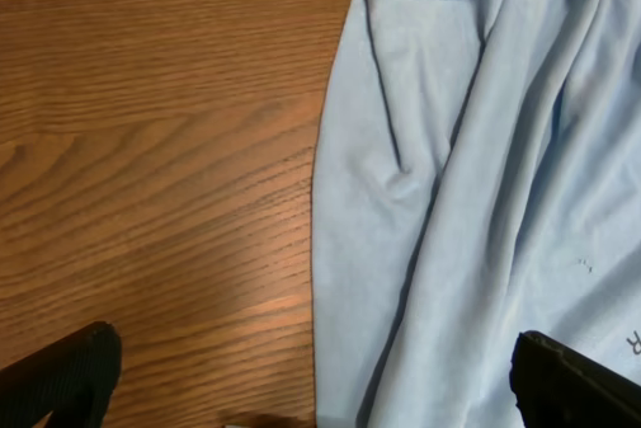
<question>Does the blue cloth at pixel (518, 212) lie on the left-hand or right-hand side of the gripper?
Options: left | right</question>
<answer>right</answer>
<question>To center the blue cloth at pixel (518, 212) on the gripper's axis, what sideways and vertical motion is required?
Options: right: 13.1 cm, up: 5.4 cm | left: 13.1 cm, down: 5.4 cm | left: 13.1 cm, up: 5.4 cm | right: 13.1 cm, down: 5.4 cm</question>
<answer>right: 13.1 cm, down: 5.4 cm</answer>
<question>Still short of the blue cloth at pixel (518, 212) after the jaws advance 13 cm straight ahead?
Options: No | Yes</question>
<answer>Yes</answer>
